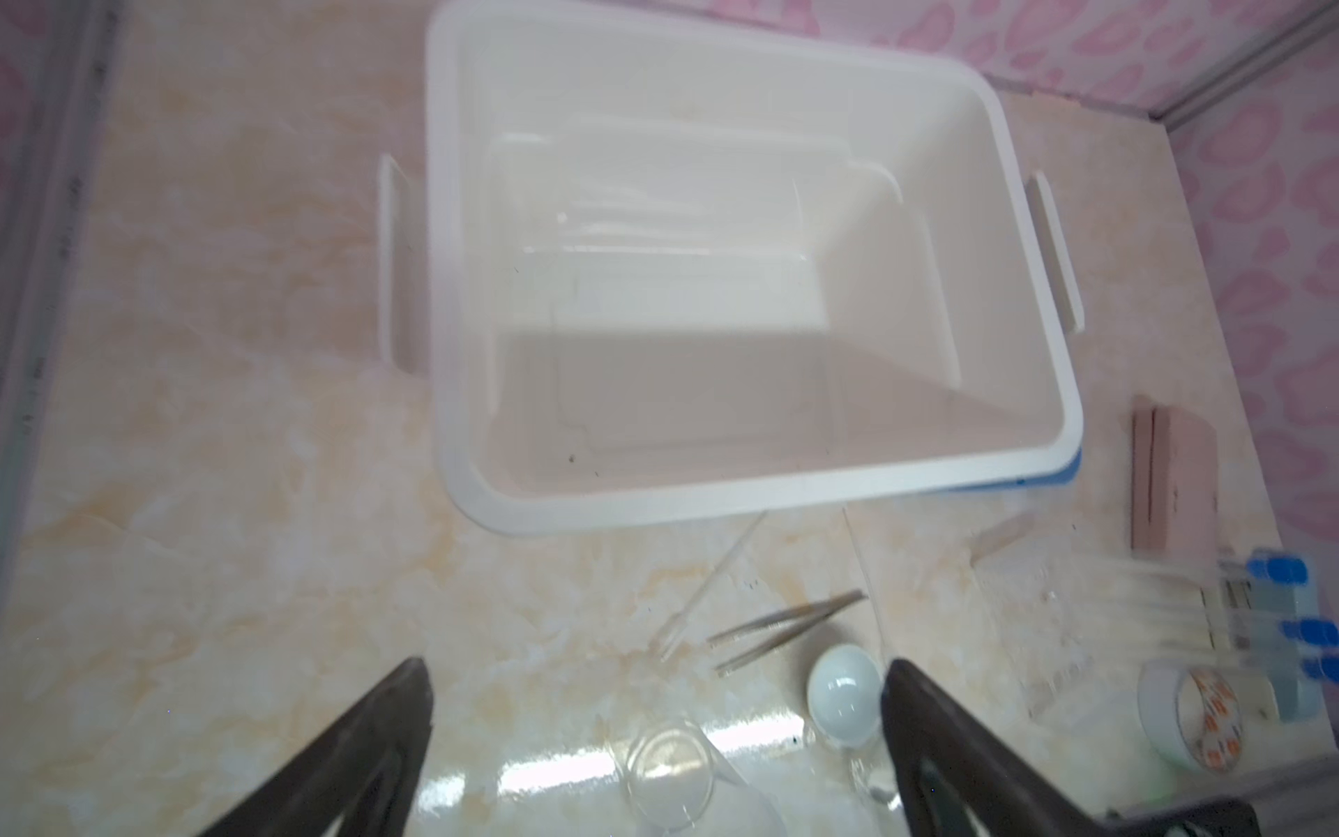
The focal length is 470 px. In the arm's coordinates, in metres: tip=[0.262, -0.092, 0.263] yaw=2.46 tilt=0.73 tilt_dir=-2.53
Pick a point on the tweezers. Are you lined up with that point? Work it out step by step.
Tweezers: pixel (782, 626)
Where the gripper would land if lowered straight down: (560, 579)
Offset right in the picture ~ 0.174 m
Offset up in the picture ~ -0.037 m
Picture right, in the arm's axes = (cos(yaw), sin(yaw)) = (cos(2.46), sin(2.46)) = (-0.777, 0.630)
Picture up, in the arm's axes = (-sin(yaw), cos(yaw)) = (-0.630, -0.777)
Move = offset right * picture right + offset up * picture up = 0.174 * (-0.777, 0.630) + (-0.037) * (-0.630, -0.777) = (-0.112, 0.138) m
Goal = tip + move = (0.262, -0.092) + (-0.112, 0.138) = (0.150, 0.046) m
Distance to move = sqrt((-0.112)**2 + 0.138**2) = 0.178 m
Lined up (within 0.02 m)? 0.178 >= 0.02, so no
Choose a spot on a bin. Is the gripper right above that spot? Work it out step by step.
Bin: pixel (723, 508)
Where the gripper would land if lowered straight down: (560, 579)
Offset right in the picture ~ 0.055 m
Offset up in the picture ~ 0.039 m
Picture right, in the arm's axes = (cos(yaw), sin(yaw)) = (cos(2.46), sin(2.46)) = (-0.777, 0.630)
Picture up, in the arm's axes = (-sin(yaw), cos(yaw)) = (-0.630, -0.777)
Move = offset right * picture right + offset up * picture up = 0.055 * (-0.777, 0.630) + 0.039 * (-0.630, -0.777) = (-0.067, 0.004) m
Goal = tip + move = (0.262, -0.092) + (-0.067, 0.004) = (0.195, -0.088) m
Distance to move = sqrt((-0.067)**2 + 0.004**2) = 0.067 m
Lined up (within 0.02 m)? 0.067 >= 0.02, so no
